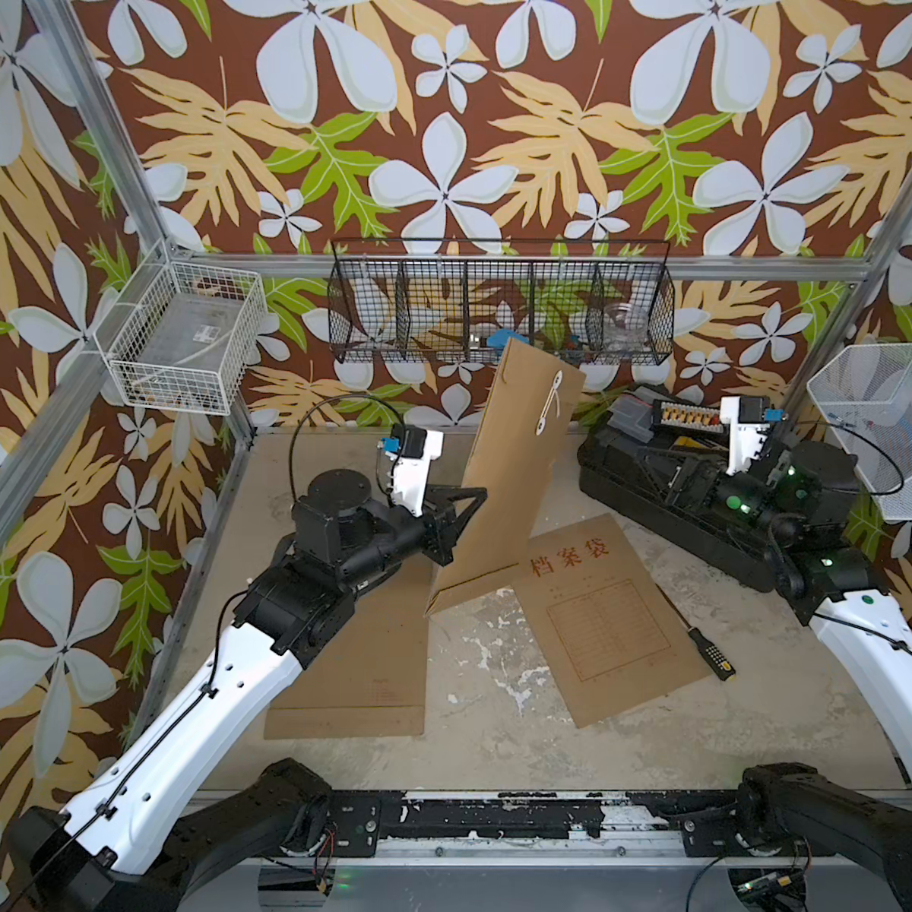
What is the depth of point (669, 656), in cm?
90.8
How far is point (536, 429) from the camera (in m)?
0.707
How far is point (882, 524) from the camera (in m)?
0.938
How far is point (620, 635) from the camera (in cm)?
92.9
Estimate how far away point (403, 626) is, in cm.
93.8
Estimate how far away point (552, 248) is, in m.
0.942
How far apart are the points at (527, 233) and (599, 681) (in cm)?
73.7
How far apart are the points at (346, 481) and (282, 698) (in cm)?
52.3
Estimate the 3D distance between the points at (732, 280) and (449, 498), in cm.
72.3
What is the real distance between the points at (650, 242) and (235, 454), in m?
0.954
